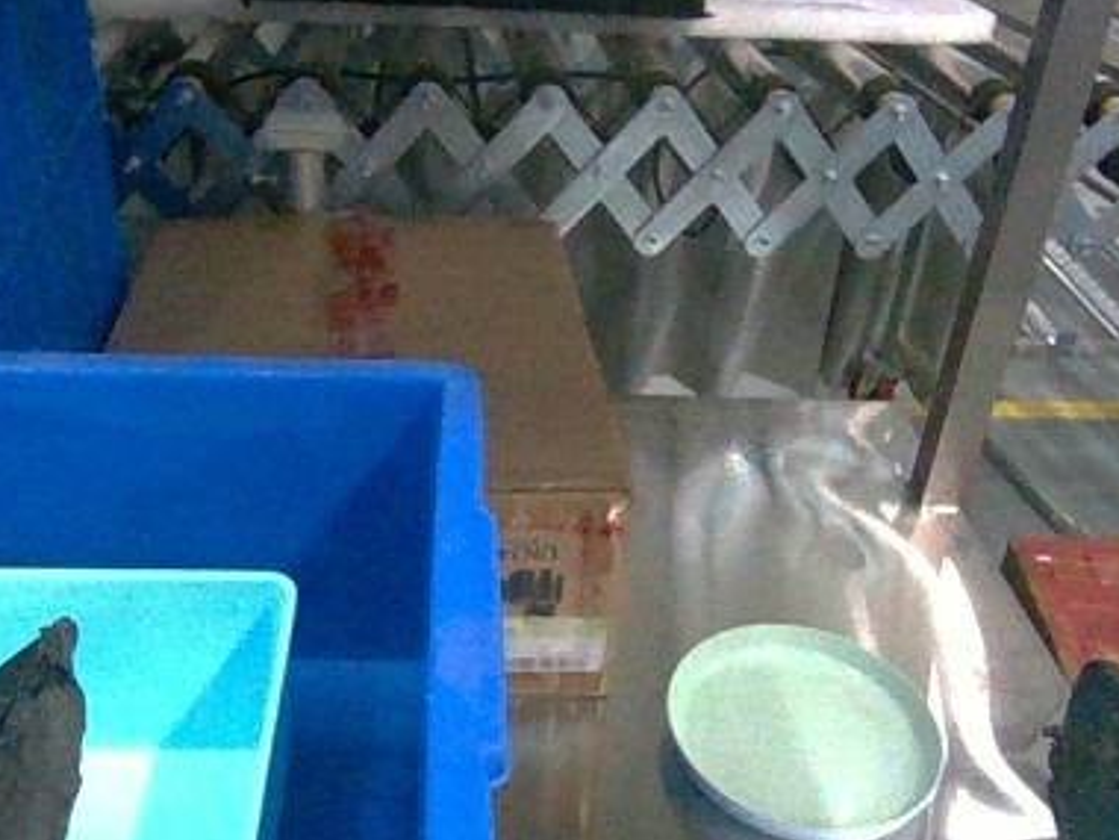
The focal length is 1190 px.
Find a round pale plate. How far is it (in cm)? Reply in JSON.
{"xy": [799, 729], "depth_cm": 81.3}
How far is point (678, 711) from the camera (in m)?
0.81
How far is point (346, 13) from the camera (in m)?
1.16
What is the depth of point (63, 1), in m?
0.83
